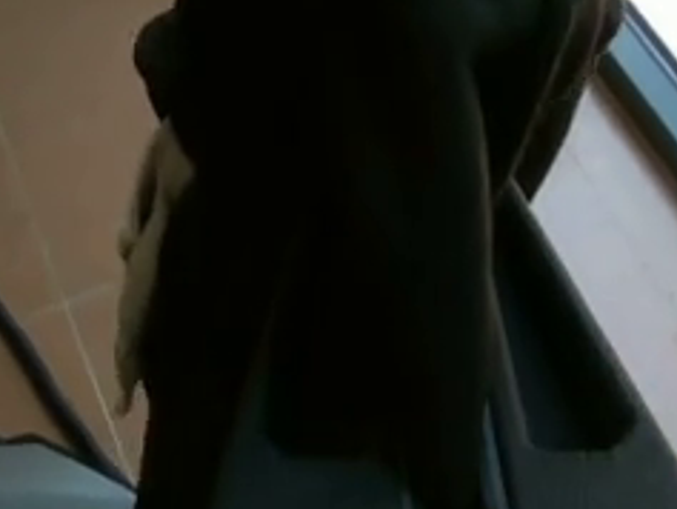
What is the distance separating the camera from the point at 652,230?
140.1 centimetres

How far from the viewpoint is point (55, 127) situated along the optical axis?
1.388m

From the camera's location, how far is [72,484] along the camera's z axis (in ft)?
3.078

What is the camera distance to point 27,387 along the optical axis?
3.994 feet

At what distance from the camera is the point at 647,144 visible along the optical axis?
147.0 centimetres

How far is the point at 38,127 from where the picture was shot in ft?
4.546

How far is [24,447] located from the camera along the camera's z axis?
966 mm

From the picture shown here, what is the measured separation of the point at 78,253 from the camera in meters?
1.303

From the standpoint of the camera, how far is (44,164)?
1.360 m
